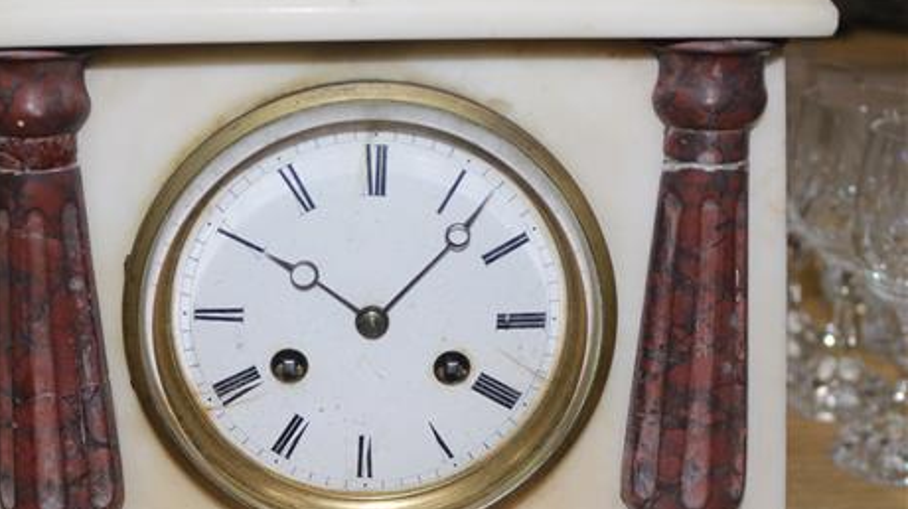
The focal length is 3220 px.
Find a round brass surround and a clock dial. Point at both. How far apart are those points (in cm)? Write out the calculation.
Round brass surround: pixel (403, 504), depth ~ 88.8 cm
Clock dial: pixel (368, 312), depth ~ 87.5 cm
Difference in the image plane ~ 5.4 cm
Depth difference = 88.8 - 87.5 = 1.3 cm
Straight-line distance = sqrt(difference in the image plane**2 + depth difference**2) = sqrt(5.4**2 + 1.3**2) = 5.6 cm
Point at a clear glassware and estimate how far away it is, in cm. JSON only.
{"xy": [832, 239], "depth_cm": 109.7}
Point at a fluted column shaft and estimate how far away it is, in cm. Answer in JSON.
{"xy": [691, 346], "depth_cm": 86.7}
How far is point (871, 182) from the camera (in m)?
1.005
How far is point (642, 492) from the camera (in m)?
0.880
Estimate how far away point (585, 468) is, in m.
0.896
